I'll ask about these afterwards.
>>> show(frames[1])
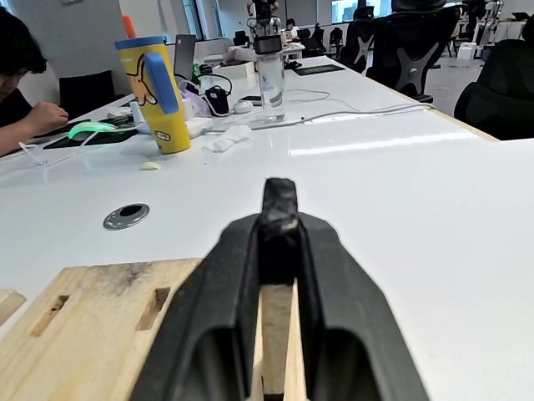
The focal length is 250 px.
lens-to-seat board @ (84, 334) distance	16.3 cm
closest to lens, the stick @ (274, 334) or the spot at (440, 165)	the stick @ (274, 334)
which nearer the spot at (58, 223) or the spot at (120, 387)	the spot at (120, 387)
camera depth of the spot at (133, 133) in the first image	60.6 cm
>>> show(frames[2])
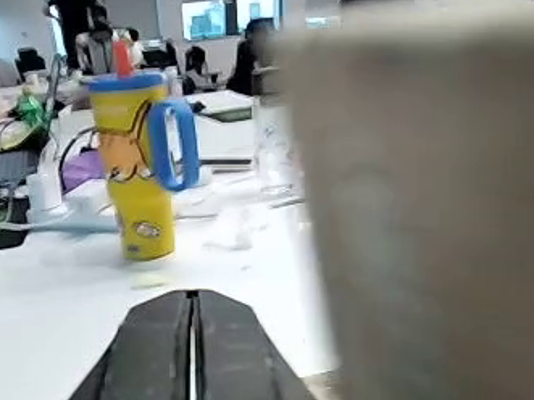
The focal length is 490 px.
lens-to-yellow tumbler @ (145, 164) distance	53.3 cm
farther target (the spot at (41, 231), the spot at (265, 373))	the spot at (41, 231)
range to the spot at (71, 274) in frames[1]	20.7 cm
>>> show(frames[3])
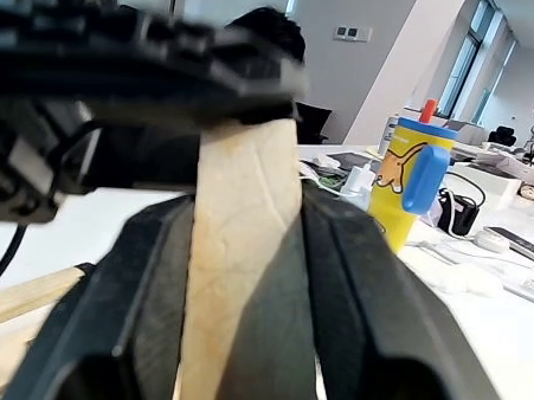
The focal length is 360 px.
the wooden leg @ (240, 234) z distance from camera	8.4 cm
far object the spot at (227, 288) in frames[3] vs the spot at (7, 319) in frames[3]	the spot at (7, 319) in frames[3]
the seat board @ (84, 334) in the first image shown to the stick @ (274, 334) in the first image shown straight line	13.9 cm
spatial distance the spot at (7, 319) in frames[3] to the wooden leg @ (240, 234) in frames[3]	26.0 cm
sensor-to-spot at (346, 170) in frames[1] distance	34.9 cm
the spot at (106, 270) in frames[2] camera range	54.0 cm
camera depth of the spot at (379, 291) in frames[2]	7.5 cm
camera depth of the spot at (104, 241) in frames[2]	62.8 cm
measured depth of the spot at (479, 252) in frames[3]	71.6 cm
